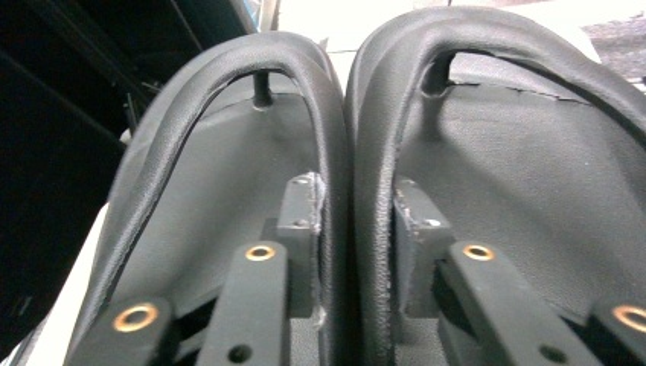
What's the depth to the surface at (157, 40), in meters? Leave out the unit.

1.094

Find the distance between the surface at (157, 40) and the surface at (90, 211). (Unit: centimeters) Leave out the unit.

65.1

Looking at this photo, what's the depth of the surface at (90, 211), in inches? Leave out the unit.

46.7

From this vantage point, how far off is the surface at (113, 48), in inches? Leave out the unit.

44.4

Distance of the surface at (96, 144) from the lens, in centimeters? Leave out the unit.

120.2

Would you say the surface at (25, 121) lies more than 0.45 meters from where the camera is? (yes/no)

Yes.

